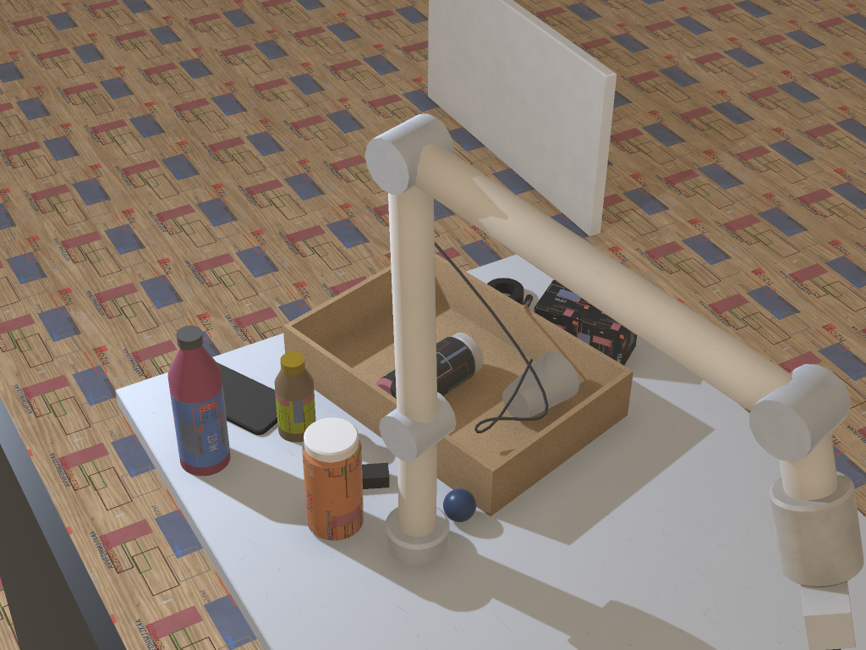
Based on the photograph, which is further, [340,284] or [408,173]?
[340,284]

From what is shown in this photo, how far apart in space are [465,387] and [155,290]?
1653 millimetres

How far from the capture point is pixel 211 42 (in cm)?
432.4

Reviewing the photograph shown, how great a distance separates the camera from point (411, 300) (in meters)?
1.371

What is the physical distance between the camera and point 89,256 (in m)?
3.423

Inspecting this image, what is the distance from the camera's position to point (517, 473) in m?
1.652

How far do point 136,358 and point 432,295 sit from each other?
6.107 feet

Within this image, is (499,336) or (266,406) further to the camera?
(499,336)

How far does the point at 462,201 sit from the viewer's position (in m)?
1.246

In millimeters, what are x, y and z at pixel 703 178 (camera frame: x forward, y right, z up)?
(3733, 732, 398)

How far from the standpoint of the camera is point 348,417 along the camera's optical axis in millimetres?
1787

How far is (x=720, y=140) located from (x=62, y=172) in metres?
1.825

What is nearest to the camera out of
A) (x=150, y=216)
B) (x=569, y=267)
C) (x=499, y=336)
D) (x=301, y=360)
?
(x=569, y=267)

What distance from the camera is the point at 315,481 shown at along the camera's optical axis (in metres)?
1.559

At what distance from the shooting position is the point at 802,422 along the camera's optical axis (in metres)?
1.085

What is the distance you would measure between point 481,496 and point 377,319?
0.390 meters

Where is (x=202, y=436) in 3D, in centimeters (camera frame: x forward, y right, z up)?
(166.0, -27.8, -13.4)
